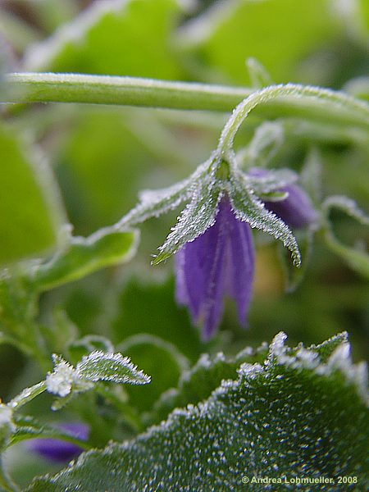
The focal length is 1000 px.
### Is distance camera to pixel (61, 267) smaller than 3in?
No

### How far does the camera sit from pixel (116, 373) in inches? A rough figure will do. Leave out the unit.
4

### please estimate depth for the purple petal at (203, 275)
In inches, please. A rough figure will do. Leave out the unit.
5

### What depth does the camera see the thick green stem at (120, 90) at in inches? A rough figure will do. Leave out the unit.
5

### Give an estimate of the distance between the thick green stem at (120, 90) and the purple petal at (203, 275). In inches, please. A rough figure will do. Leave out the unit.
1

### Find the distance between pixel (221, 264) and the camera. In inches, please. A rough figure will do. Leave out the unit.
5

### Depth reading at pixel (21, 255) in inches? A rough figure will do. Leave out the unit.
5

